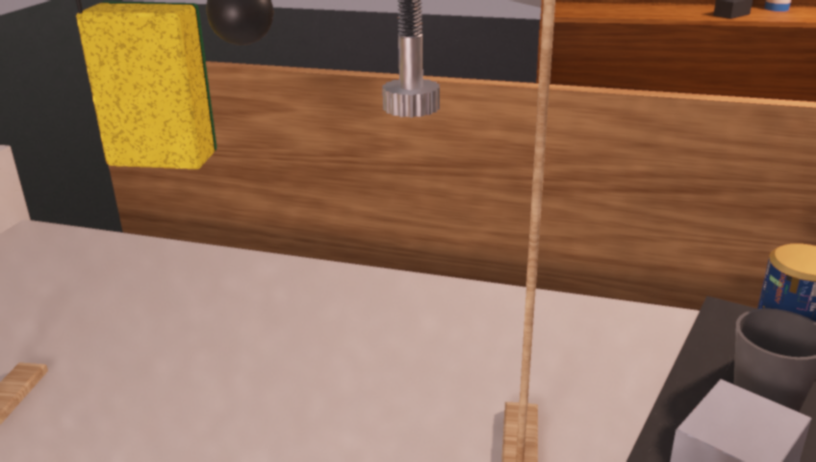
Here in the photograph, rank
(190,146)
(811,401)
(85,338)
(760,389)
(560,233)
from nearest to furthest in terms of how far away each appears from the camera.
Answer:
(190,146) → (760,389) → (811,401) → (85,338) → (560,233)

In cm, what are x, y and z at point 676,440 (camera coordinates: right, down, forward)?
(20.6, 16.0, 59.7)

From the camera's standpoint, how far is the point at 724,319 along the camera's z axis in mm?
848

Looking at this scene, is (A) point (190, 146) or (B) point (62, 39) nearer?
(A) point (190, 146)

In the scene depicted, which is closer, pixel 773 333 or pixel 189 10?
pixel 189 10

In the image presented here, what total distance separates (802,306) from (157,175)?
0.97 metres

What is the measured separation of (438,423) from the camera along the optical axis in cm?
71.2

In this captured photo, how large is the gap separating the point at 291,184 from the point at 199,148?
2.150 feet

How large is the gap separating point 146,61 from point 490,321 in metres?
0.47

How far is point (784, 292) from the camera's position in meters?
0.71

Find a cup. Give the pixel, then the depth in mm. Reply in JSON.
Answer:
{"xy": [771, 368], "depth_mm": 660}

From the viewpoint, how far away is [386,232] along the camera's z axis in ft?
3.95

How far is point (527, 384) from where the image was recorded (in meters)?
0.61

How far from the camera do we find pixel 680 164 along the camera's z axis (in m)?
1.02

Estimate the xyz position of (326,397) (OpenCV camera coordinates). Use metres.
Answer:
(-0.078, 0.160, 0.746)

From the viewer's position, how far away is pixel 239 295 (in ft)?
2.99

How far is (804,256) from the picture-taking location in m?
0.72

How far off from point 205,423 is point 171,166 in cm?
27.2
